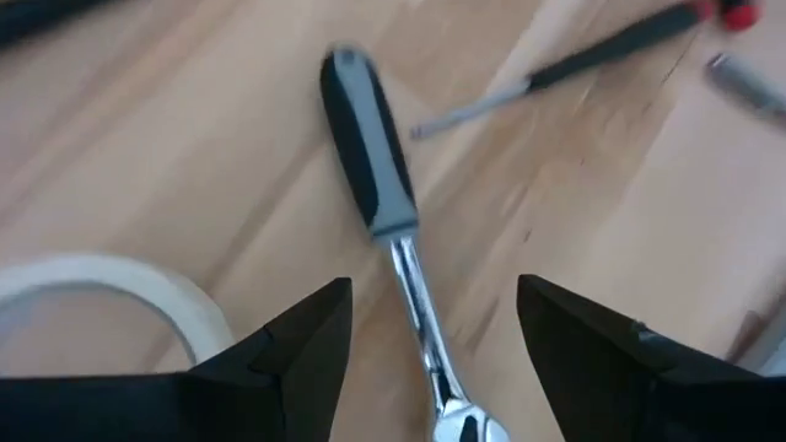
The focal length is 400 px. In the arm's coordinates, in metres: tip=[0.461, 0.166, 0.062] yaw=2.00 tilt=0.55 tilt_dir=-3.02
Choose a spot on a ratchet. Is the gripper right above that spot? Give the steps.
Ratchet: pixel (392, 221)
Where the gripper would land: (402, 290)
Offset right in the image ≈ -0.005 m
Offset up in the image ≈ 0.024 m
Image right, in the arm's axes = (cos(yaw), sin(yaw)) = (cos(2.00), sin(2.00)) = (-0.416, 0.909)
Image up, in the arm's axes = (-sin(yaw), cos(yaw)) = (-0.909, -0.416)
Move = offset right × image right + offset up × image up = -0.005 × (-0.416, 0.909) + 0.024 × (-0.909, -0.416) = (-0.020, -0.015) m
Goal = tip + move = (0.461, 0.166) + (-0.020, -0.015) = (0.441, 0.151) m
Distance to move = √((-0.020)² + (-0.015)²) = 0.025 m
Lined up (within 0.02 m)? 0.025 ≥ 0.02, so no
